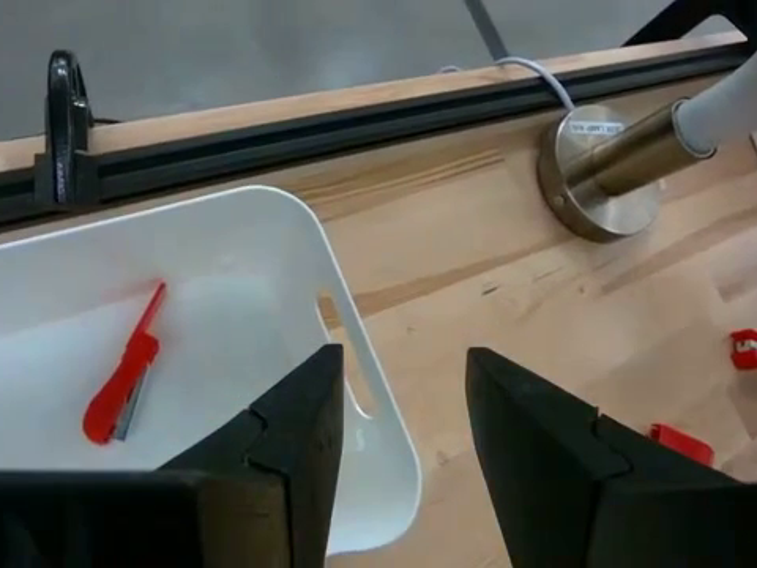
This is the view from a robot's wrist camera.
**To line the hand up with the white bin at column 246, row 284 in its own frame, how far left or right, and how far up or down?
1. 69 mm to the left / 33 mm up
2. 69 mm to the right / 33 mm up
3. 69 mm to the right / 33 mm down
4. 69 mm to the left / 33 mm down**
4. 69 mm to the left / 33 mm down

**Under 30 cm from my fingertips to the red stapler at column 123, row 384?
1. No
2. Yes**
2. Yes

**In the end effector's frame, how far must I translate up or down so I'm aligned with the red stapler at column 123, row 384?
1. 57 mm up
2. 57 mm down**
2. 57 mm down

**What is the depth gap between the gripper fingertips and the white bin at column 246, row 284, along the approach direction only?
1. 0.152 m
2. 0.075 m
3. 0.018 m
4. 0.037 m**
1. 0.152 m

